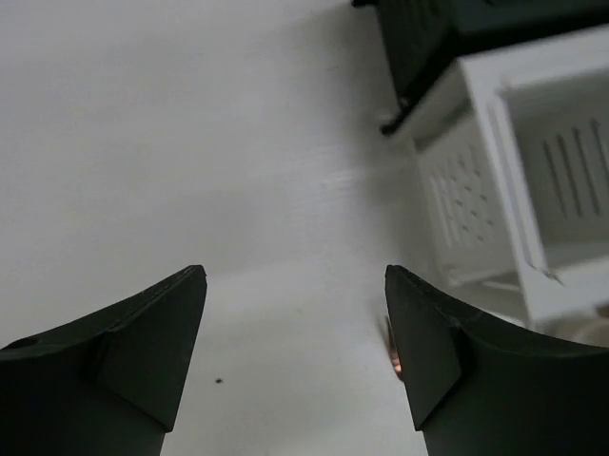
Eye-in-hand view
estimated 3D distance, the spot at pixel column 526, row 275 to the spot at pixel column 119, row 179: 258 mm
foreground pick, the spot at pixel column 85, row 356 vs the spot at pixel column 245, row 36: the spot at pixel column 85, row 356
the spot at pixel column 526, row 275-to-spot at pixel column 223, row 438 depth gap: 119 mm
